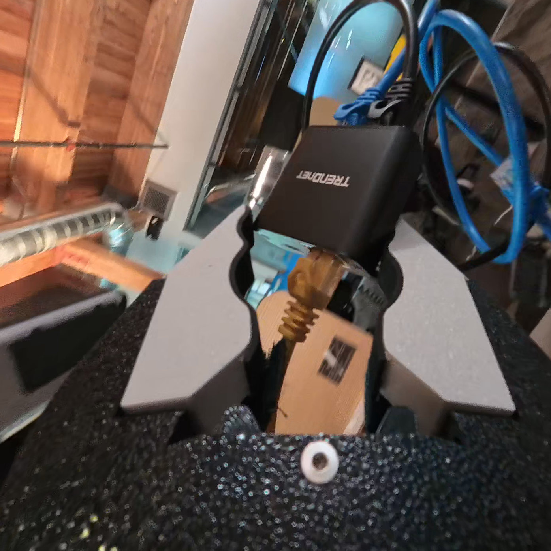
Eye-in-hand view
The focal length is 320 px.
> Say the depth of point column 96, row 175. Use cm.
Maybe 385.8 cm.
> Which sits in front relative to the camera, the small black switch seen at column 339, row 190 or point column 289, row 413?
Looks like the small black switch seen at column 339, row 190.
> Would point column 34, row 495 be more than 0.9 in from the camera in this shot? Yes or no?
Yes
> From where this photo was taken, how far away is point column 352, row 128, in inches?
The camera is 4.3 in from point column 352, row 128.
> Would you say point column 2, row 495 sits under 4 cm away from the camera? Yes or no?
No
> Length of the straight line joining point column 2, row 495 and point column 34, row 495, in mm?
Looks like 5 mm.
